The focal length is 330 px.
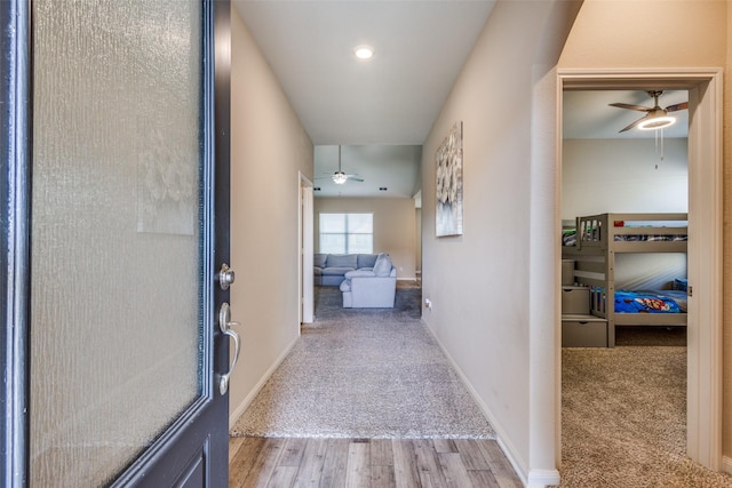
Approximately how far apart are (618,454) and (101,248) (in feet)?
7.73

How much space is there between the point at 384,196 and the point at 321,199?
1966 mm

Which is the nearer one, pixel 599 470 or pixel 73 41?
pixel 73 41

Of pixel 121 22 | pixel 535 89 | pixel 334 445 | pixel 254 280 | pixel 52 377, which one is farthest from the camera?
pixel 254 280

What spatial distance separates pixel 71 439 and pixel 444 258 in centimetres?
307

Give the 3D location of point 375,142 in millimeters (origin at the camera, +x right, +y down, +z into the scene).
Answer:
(136, -1420, 4656)

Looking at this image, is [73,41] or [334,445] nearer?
[73,41]

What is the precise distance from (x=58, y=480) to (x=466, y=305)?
2395 millimetres

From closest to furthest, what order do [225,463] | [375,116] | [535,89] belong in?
[225,463]
[535,89]
[375,116]

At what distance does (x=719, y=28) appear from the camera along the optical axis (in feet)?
5.12

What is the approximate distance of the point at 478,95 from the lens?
2.28 metres

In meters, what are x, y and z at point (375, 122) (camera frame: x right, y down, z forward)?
(0.11, -1.42, 3.92)

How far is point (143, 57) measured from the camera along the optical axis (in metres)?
0.69

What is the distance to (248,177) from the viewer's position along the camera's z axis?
7.39 ft

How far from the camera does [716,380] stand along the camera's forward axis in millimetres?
1541

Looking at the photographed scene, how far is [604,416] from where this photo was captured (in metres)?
2.09

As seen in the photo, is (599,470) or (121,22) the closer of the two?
(121,22)

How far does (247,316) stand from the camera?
2.19 m

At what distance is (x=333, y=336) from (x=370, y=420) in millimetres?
1924

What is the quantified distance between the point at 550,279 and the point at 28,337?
163 centimetres

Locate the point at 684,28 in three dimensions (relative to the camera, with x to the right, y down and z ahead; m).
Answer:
(1.49, -1.01, 1.56)

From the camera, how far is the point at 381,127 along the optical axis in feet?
13.4

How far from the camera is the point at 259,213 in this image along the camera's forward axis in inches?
97.7
